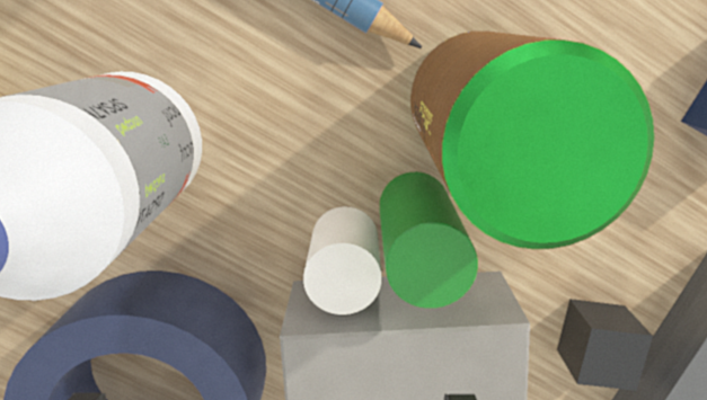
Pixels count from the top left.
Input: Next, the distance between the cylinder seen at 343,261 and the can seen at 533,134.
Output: approximately 11.7 centimetres
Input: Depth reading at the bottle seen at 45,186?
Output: approximately 18.1 centimetres
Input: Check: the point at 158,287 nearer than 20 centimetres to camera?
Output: no
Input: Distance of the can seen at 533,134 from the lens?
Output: approximately 17.0 centimetres
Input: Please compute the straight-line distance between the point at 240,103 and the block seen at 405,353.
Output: approximately 14.3 centimetres
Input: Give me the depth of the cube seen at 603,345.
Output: approximately 29.3 centimetres
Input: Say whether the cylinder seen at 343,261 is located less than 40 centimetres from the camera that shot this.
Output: yes
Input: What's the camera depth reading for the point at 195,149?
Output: approximately 28.5 centimetres
